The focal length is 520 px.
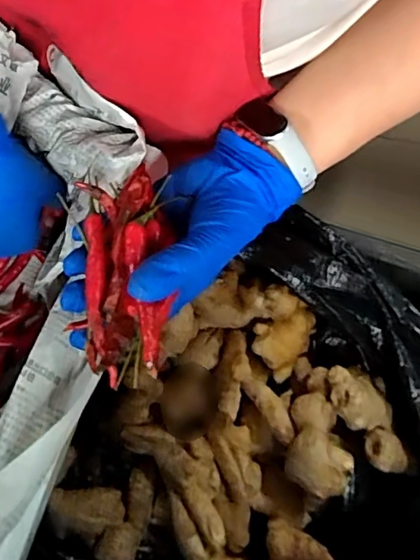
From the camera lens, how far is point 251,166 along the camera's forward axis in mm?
319

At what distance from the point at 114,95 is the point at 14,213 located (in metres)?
0.101

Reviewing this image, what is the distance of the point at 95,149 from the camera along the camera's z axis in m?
0.346

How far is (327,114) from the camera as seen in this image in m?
0.323

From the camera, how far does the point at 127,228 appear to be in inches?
11.66

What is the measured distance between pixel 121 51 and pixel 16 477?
0.246 metres

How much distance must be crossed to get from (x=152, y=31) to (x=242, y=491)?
1.426 ft

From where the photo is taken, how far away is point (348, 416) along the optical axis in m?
0.525

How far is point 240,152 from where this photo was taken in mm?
324

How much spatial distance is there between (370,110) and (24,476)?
297 millimetres

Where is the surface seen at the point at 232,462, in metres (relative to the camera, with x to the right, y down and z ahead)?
(0.018, 0.160, 0.551)

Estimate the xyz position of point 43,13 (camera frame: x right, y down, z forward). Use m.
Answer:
(-0.098, -0.156, 0.272)

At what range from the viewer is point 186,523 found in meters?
0.527

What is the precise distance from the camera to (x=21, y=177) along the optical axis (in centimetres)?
32.7

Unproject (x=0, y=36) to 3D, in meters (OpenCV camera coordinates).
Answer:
(-0.153, -0.177, 0.340)

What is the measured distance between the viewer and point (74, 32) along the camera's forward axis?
27.4 cm
